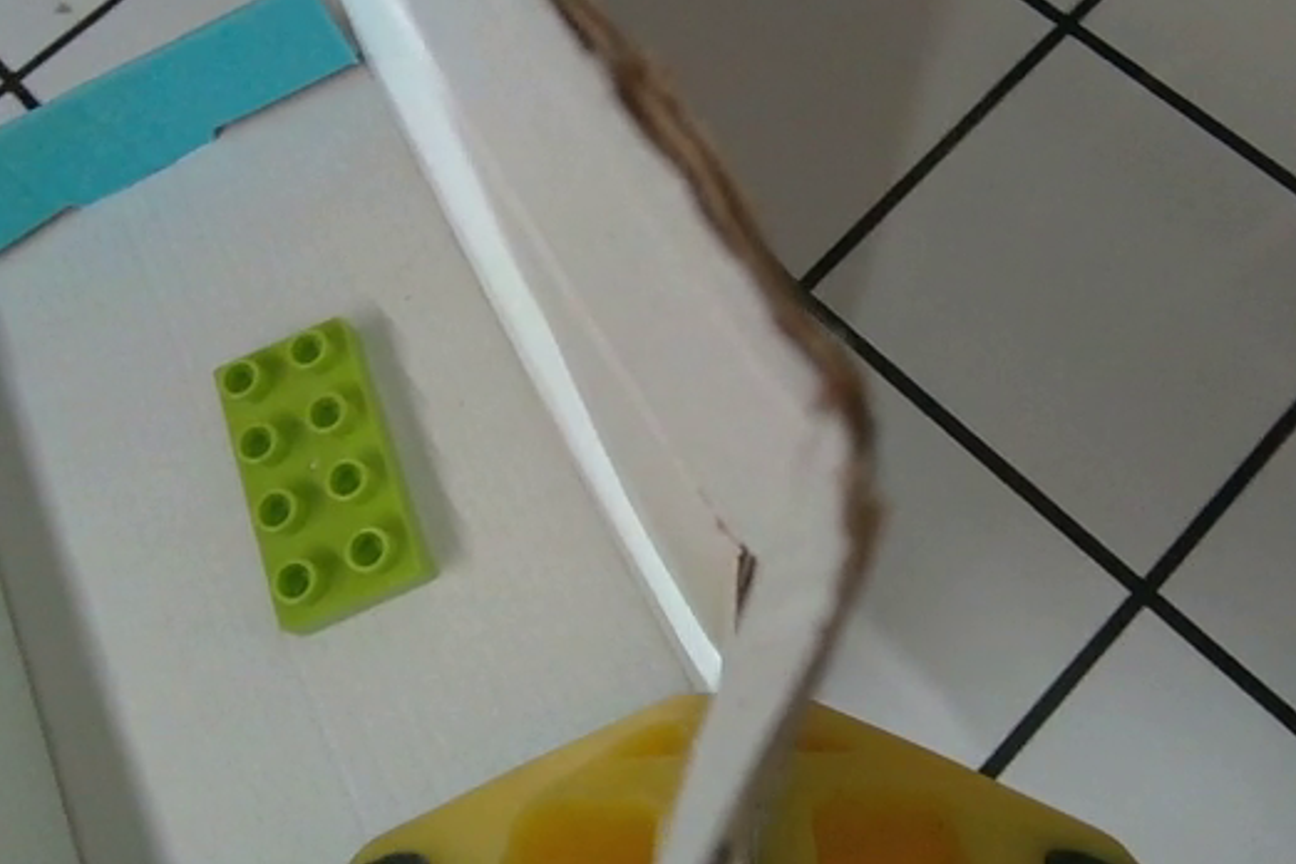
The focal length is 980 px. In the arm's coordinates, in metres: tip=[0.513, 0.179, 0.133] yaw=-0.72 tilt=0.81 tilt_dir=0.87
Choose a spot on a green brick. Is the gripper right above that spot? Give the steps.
Green brick: at (324, 465)
Going straight down, the gripper lands at: (741, 745)
Gap right in the picture ~ -0.090 m
Gap up in the picture ~ 0.059 m
Picture right, in the arm's axes = (cos(yaw), sin(yaw)) = (cos(-0.72), sin(-0.72)) = (0.752, -0.659)
Picture up, in the arm's axes = (-sin(yaw), cos(yaw)) = (0.659, 0.752)
Move = gap right * picture right + gap up * picture up = -0.090 * (0.752, -0.659) + 0.059 * (0.659, 0.752) = (-0.029, 0.104) m
Goal = tip + move = (0.513, 0.179) + (-0.029, 0.104) = (0.484, 0.283) m
Length of the move = sqrt((-0.029)**2 + 0.104**2) = 0.108 m
Lined up (within 0.02 m)? 0.108 >= 0.02, so no
